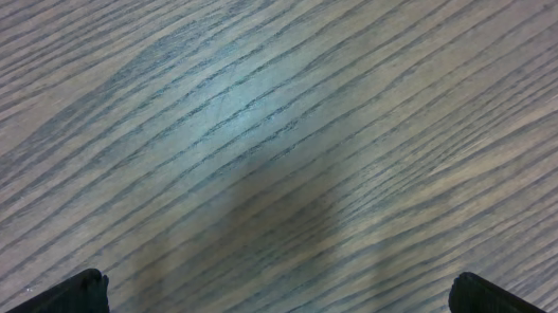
### Give me the depth of point (277, 297).
(A) 310 mm (B) 162 mm (C) 1133 mm (D) 592 mm
(B)

### how far apart point (282, 290) and point (47, 214)
(A) 52 mm (B) 114 mm (C) 11 mm (D) 24 mm
(B)

### I'd like the distance from the camera to point (215, 152).
(A) 163 mm (B) 239 mm
(A)

### Can you tell if point (356, 214) is more than 220 mm away from the camera?
(A) Yes (B) No
(B)

### In this picture, how far from the camera is point (24, 19)?
(A) 228 mm (B) 159 mm
(B)

### Less than 300 mm between the lens and point (47, 214)?
(A) No (B) Yes
(B)

### Let me know whether point (282, 290) is farther from the camera than 100 mm.
(A) Yes (B) No
(A)

### depth from camera for point (351, 290)
(A) 164 mm (B) 356 mm
(A)

